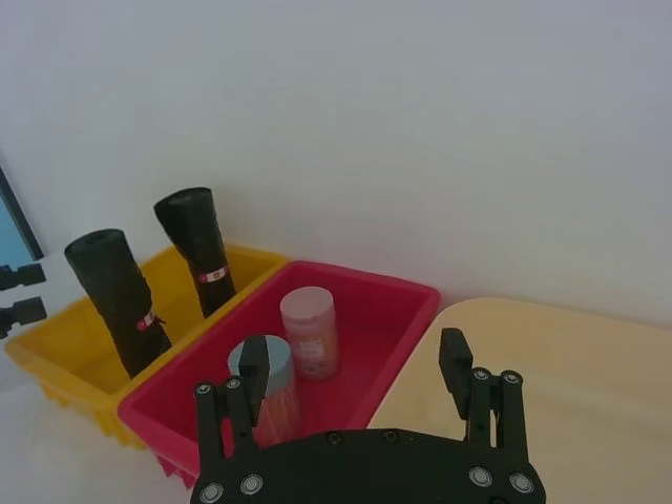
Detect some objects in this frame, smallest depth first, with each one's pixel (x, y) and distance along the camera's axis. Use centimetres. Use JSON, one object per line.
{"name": "jar with pink lid", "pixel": [279, 420], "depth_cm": 32.9}
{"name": "light wooden board", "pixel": [597, 391], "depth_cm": 34.4}
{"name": "black cylindrical object", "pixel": [103, 263], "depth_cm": 35.5}
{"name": "jar with pink lid", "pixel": [308, 313], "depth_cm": 36.6}
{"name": "black cylindrical object", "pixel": [188, 216], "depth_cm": 41.5}
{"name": "red plastic bin", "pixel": [381, 319], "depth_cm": 43.7}
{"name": "yellow plastic bin", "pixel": [72, 356], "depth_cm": 44.5}

